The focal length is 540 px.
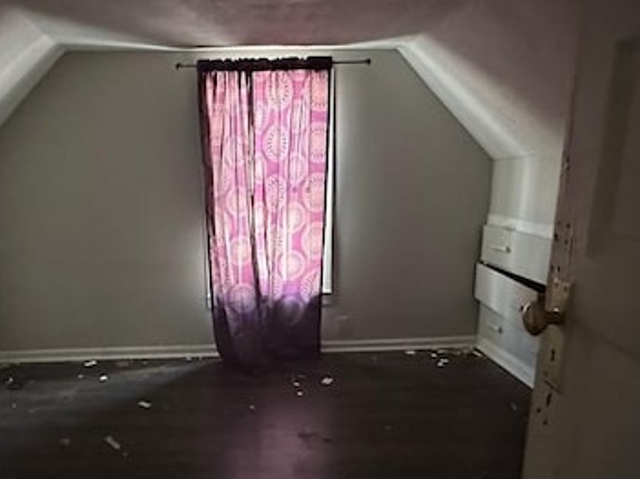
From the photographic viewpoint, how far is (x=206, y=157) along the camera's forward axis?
135 inches

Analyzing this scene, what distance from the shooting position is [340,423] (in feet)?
9.24

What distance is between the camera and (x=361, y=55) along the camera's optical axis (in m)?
3.67

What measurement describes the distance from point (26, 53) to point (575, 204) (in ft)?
8.94

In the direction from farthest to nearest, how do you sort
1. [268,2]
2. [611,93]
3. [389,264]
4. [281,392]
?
[389,264]
[281,392]
[268,2]
[611,93]

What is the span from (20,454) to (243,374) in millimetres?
1428

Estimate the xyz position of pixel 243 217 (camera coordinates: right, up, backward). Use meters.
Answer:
(-0.51, 0.13, -3.51)

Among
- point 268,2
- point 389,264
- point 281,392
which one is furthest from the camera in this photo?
point 389,264

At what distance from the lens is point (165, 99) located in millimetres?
3483

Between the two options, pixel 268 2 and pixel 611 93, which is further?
pixel 268 2

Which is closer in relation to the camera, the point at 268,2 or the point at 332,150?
the point at 268,2

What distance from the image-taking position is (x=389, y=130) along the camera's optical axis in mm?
3766

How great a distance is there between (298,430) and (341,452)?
11.6 inches

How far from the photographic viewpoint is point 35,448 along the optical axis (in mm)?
2421

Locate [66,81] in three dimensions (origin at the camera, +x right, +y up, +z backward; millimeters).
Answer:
(-1601, 987, -3356)

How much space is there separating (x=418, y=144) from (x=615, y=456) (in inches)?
123

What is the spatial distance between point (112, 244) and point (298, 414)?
1.71 metres

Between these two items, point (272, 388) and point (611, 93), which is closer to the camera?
point (611, 93)

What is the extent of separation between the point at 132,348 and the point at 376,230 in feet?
6.23

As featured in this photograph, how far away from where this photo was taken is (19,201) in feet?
11.2

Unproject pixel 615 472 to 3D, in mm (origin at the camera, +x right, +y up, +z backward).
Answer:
(425, -344, -822)

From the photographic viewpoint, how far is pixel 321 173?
3.58m

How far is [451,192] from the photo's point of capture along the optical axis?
3.87 metres
